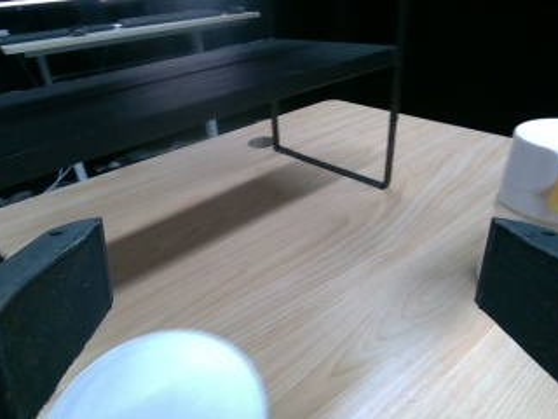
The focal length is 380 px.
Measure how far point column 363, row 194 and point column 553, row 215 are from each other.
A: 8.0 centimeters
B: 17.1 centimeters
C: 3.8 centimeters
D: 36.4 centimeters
B
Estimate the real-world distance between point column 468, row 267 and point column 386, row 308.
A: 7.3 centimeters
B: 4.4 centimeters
A
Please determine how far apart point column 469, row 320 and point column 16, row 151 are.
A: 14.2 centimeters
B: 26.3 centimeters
B
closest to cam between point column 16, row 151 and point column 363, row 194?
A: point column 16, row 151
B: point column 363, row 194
A
